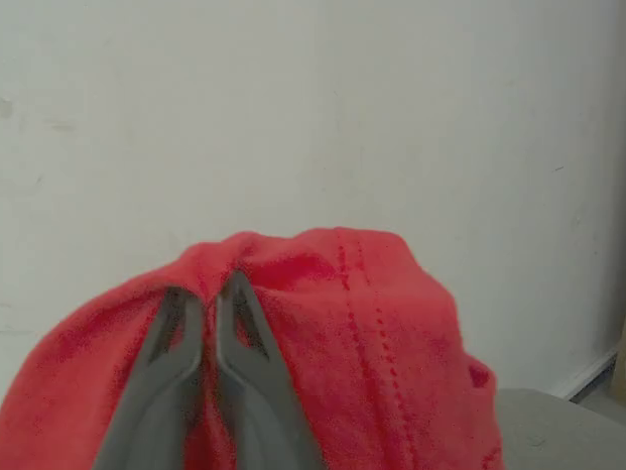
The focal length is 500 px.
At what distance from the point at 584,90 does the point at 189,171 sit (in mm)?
680

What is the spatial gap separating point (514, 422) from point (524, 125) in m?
0.397

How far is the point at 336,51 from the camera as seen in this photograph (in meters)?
0.509

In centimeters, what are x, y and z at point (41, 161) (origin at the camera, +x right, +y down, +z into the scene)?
(-20.8, -5.6, 35.1)

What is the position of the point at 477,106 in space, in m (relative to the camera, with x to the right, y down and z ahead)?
(0.206, -0.165, 0.671)

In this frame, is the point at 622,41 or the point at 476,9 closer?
the point at 476,9

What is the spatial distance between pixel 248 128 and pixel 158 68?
0.336 feet

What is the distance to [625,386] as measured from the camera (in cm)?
112.4

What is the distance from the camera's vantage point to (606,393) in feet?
3.822

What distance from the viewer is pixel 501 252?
79.2 cm

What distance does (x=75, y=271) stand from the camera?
0.386m

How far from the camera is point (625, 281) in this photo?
43.53 inches

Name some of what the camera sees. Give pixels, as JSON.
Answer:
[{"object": "garment", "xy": [370, 368]}]

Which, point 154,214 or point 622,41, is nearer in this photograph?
point 154,214

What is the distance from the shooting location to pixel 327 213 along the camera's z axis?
546 millimetres

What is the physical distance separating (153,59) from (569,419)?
0.647 m

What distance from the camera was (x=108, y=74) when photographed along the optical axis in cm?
37.0

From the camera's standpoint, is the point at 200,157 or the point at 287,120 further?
the point at 287,120
